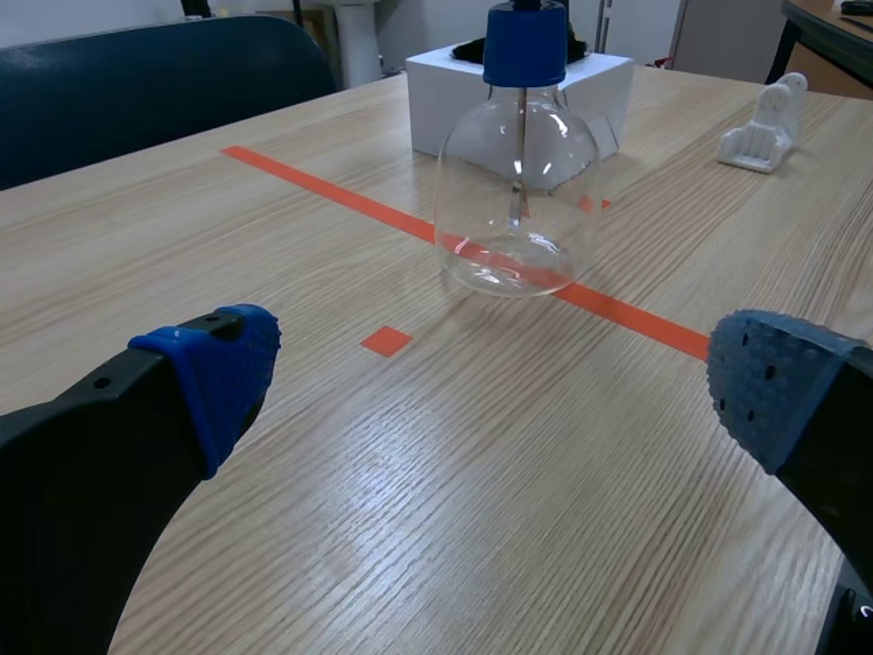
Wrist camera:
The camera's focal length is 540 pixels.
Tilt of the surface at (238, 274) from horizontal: 0 degrees
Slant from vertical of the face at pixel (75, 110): 21 degrees
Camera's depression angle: 38 degrees
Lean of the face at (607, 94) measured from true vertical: 1 degree
